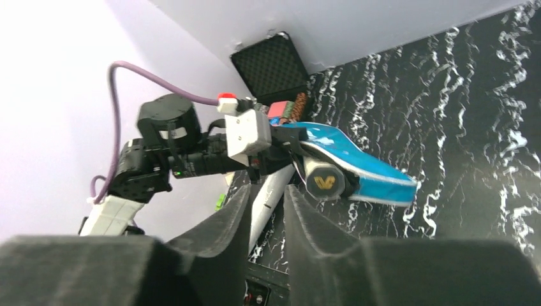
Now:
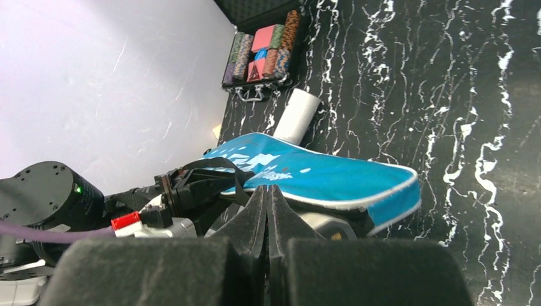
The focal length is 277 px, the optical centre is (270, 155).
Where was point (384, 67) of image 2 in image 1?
[365, 139]
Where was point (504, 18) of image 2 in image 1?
[440, 115]
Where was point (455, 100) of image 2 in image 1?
[411, 164]
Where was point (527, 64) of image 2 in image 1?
[453, 145]
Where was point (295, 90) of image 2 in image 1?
hidden
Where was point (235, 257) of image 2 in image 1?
on the gripper
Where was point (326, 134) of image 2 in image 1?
hidden
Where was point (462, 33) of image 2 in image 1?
[416, 121]
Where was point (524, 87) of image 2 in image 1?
[452, 160]
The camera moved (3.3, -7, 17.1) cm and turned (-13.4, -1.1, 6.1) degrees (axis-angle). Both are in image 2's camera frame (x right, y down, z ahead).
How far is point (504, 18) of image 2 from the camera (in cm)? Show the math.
Same point in image 1: (440, 115)
Lens distortion: small
Corrected for the turn = (440, 115) rotated by (13.4, 1.1, -6.1) degrees = (451, 24)
Shift in x = 451 - 504 = -53 px
Pixels from centre = 451 - 270 = 181 px
Depth = (focal length * move right - pixels from centre * move ahead) / shift = (277 * 3.3 - 181 * 17.1) / (-53) = (914.1 - 3095.1) / (-53) = -2181 / (-53) = 41.2 cm
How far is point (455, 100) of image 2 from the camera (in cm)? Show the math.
Same point in image 1: (411, 164)
Lens distortion: small
Corrected for the turn = (411, 164) rotated by (13.4, 1.1, -6.1) degrees = (418, 82)
Shift in x = 418 - 455 = -37 px
Pixels from centre = 418 - 270 = 148 px
Depth = (focal length * move right - pixels from centre * move ahead) / shift = (277 * 3.3 - 148 * 17.1) / (-37) = (914.1 - 2530.8) / (-37) = -1616.7 / (-37) = 43.7 cm
